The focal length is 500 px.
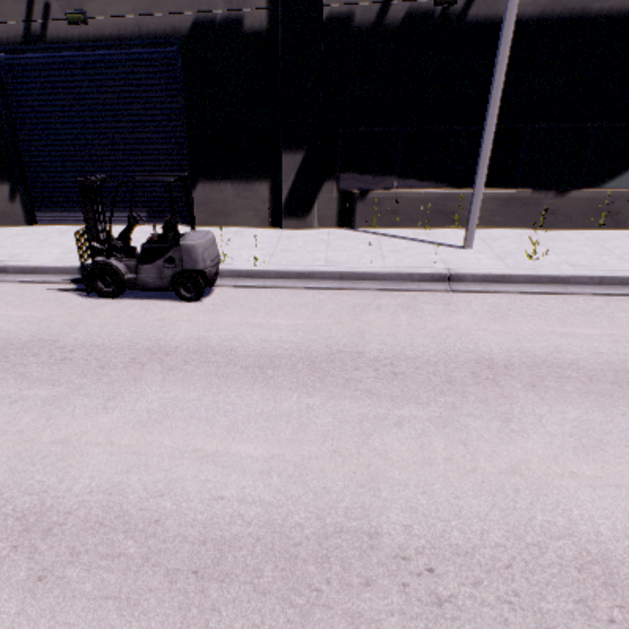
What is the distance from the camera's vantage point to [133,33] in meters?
13.0

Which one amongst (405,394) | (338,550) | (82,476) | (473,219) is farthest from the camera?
(473,219)

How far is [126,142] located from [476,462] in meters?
12.7

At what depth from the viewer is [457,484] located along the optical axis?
509 centimetres

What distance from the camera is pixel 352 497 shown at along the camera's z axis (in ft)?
15.9

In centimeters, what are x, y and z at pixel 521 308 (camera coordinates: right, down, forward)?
(369, -2, 978)

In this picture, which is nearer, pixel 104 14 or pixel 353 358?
pixel 353 358

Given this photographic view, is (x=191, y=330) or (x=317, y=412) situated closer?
(x=317, y=412)

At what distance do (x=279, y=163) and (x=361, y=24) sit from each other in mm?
3438

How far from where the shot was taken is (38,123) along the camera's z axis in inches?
553

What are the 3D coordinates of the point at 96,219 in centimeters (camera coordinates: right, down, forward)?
(-425, -179, 976)

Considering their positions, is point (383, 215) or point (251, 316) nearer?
point (251, 316)

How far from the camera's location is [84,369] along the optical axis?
23.3 ft

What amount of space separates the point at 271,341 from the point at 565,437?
14.1 ft

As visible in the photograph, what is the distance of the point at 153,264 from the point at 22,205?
7.78 m

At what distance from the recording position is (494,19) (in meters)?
12.8

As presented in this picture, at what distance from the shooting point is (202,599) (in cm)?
363

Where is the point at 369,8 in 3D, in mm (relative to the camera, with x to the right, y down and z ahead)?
(1131, -6750, 12790)

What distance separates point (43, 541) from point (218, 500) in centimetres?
164

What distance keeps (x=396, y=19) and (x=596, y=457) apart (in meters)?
10.9

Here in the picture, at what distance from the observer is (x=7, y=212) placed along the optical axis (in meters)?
14.7

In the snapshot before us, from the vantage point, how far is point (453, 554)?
13.9 ft

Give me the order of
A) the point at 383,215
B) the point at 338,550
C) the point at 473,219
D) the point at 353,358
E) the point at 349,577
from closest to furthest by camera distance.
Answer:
the point at 349,577 → the point at 338,550 → the point at 353,358 → the point at 473,219 → the point at 383,215
